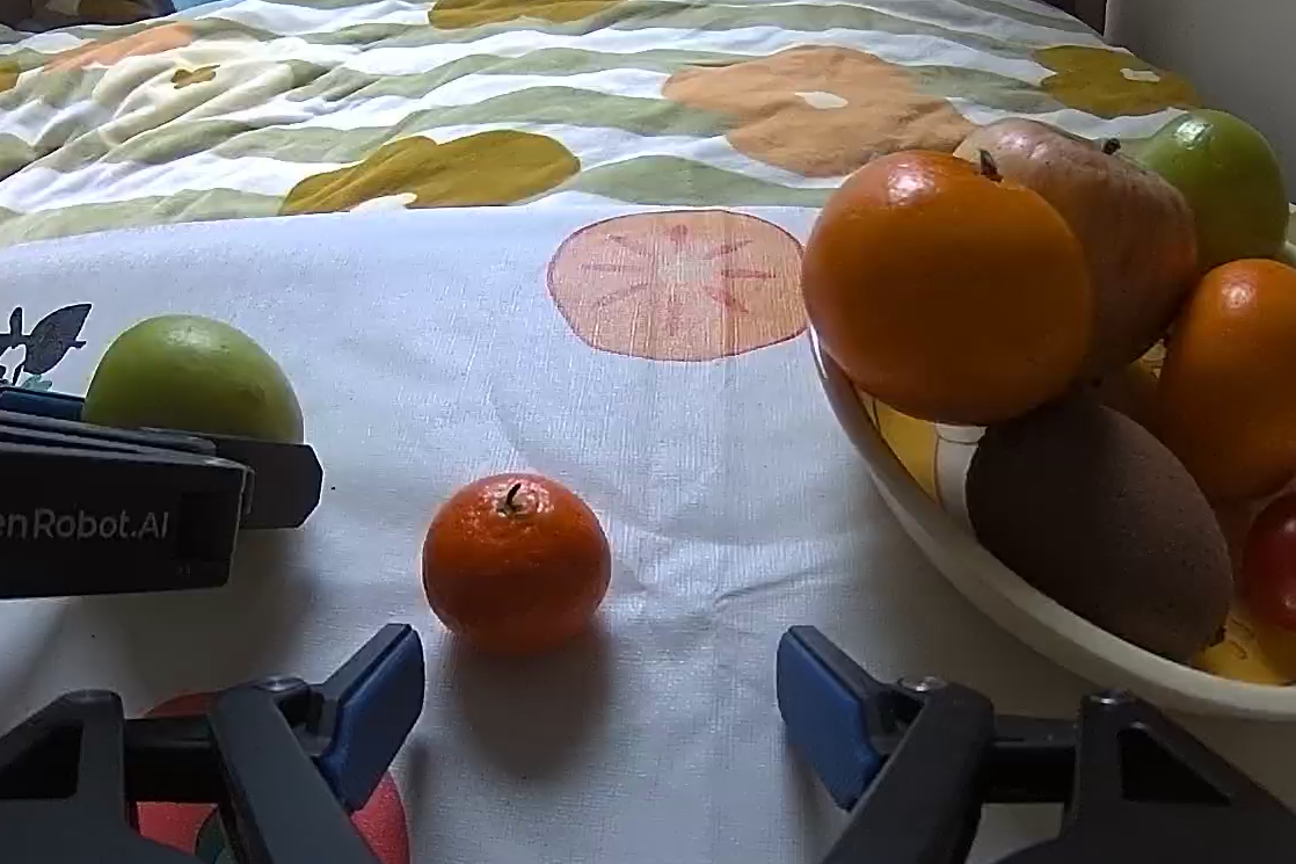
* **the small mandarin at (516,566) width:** 3.7 cm
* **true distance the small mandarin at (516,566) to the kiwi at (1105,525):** 11.1 cm
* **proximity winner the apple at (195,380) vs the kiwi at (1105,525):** The kiwi
